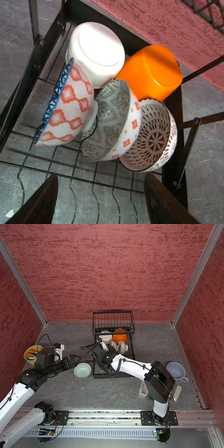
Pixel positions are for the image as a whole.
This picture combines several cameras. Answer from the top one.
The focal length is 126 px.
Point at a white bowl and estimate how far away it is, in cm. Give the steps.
Pixel: (95, 52)
Endpoints: (72, 32), (118, 72)
Span in the image = √((118 − 72)² + (72 − 32)²) = 61 px
Actual span ≈ 9.6 cm
Distance = focal length × actual span / span in the image = 126 × 9.6 / 61 = 19.8 cm
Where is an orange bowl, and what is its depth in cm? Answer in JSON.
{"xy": [149, 73], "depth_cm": 20.5}
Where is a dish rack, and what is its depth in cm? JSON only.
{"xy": [0, 126], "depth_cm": 13.9}
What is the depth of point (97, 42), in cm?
21.4
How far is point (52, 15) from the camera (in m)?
0.296
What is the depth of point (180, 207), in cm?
6.1
